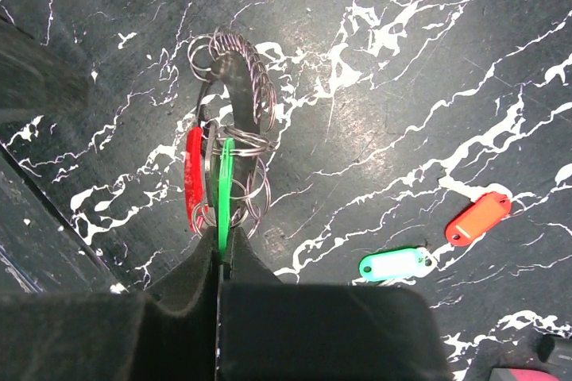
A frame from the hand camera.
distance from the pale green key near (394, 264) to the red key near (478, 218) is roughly 0.068 metres
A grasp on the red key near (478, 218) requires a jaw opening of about 0.023 metres.
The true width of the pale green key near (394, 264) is 0.024 metres.
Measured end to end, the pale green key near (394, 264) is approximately 0.055 metres.
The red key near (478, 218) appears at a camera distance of 0.248 metres.
